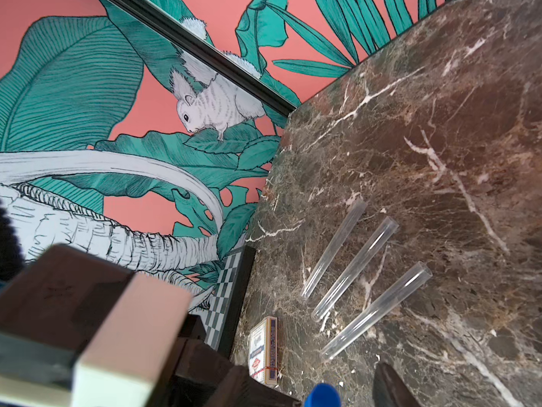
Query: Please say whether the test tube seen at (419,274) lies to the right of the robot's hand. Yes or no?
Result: Yes
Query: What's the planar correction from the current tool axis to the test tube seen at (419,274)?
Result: Right: 92 mm, down: 42 mm
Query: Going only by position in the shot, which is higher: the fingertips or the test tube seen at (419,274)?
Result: The test tube seen at (419,274)
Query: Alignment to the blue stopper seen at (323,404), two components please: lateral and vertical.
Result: Right: 5 mm, down: 10 mm
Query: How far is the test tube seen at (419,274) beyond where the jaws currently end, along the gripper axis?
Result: 114 mm
